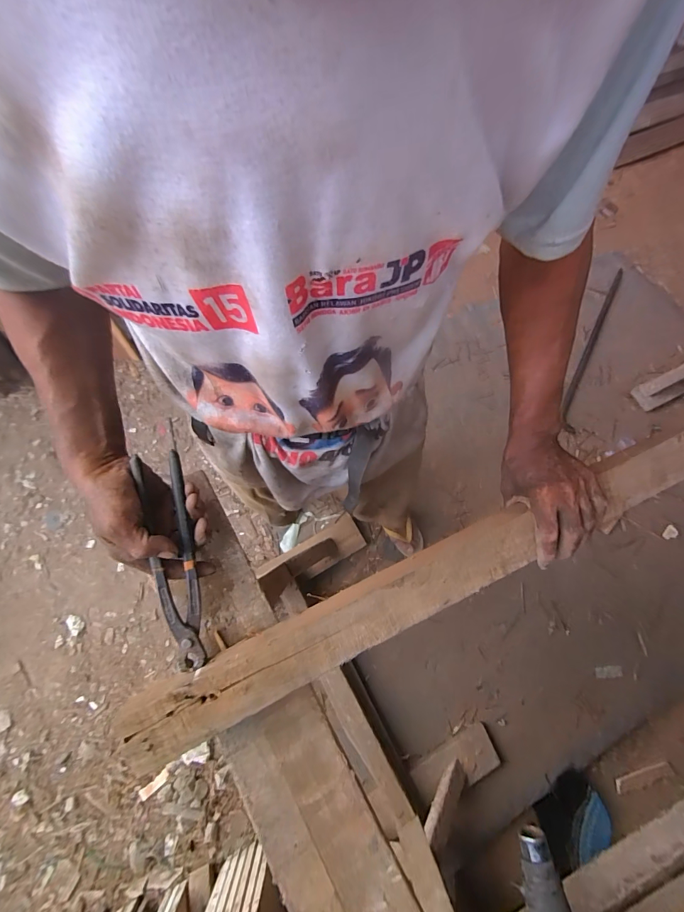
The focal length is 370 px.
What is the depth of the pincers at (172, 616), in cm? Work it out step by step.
Opposite edges: (143, 465), (181, 664)
Real span ≈ 20.8 cm
Span in the image = √((181 - 143)² + (664 - 465)²) = 203 px
Depth = focal length · real span / span in the image = 370 · 20.8 / 203 = 37.9 cm
